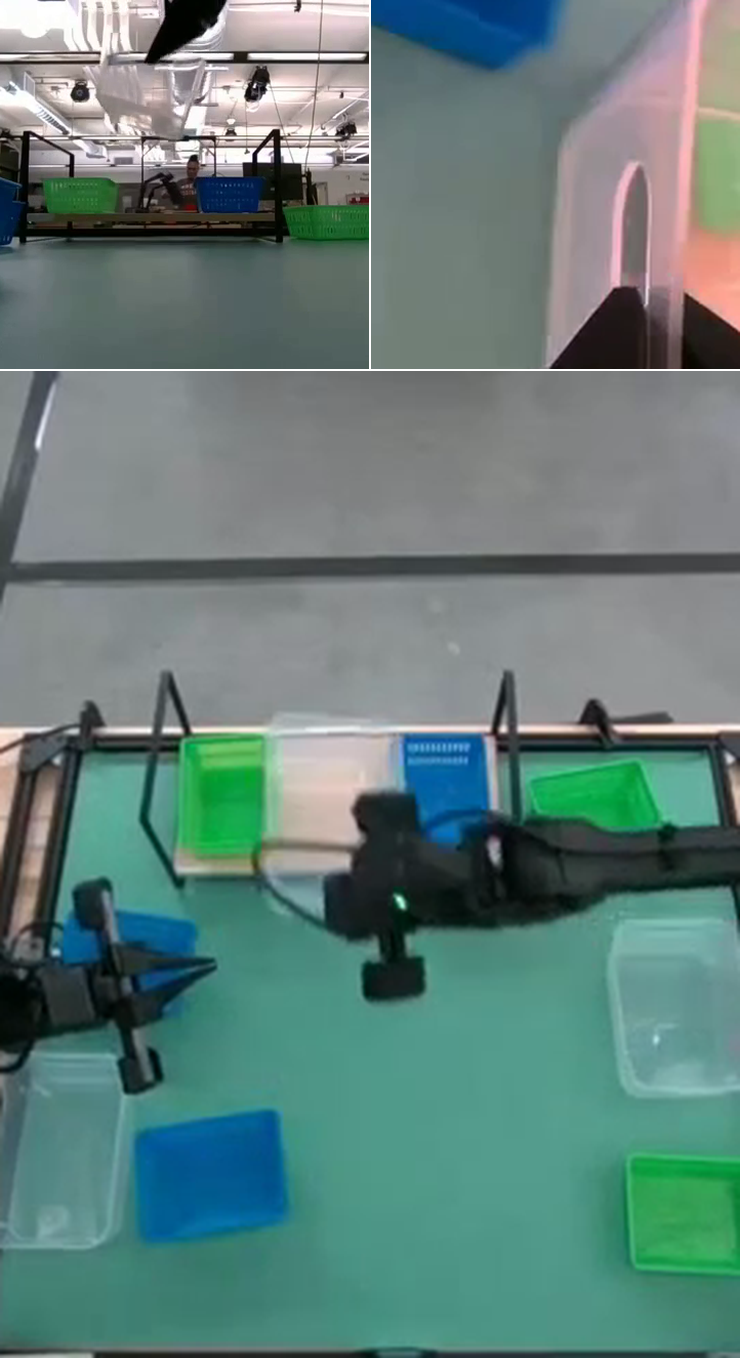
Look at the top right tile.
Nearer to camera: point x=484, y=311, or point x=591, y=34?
Point x=484, y=311 is closer to the camera.

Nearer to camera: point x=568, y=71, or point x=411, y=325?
Point x=411, y=325 is closer to the camera.

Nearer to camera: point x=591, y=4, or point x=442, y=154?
Point x=442, y=154 is closer to the camera.

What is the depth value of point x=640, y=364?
About 78 mm from the camera.

